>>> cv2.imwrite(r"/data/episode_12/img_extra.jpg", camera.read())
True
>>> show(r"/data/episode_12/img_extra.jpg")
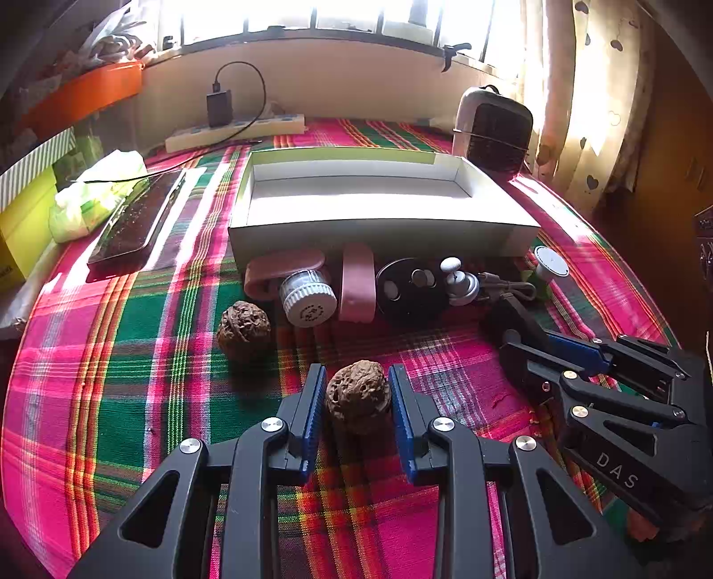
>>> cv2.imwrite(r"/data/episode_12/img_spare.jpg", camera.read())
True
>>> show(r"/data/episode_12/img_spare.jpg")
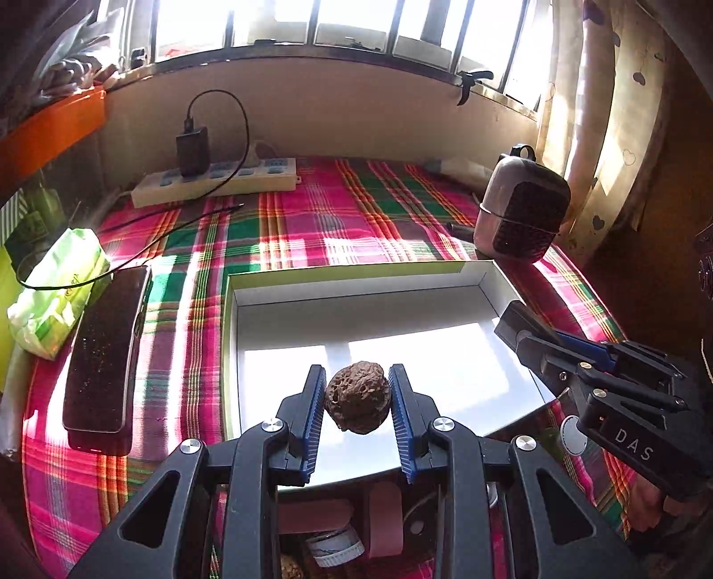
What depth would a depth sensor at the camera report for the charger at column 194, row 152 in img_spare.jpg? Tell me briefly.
28.8 centimeters, roughly.
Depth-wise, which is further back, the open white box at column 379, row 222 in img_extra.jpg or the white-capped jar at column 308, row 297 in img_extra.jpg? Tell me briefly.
Farther: the open white box
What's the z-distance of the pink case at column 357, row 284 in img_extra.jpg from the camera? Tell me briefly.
14.2 centimeters from the camera.
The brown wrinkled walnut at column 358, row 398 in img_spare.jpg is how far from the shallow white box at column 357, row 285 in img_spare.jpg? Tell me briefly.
13.6 centimeters
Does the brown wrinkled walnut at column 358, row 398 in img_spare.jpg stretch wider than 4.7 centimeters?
No
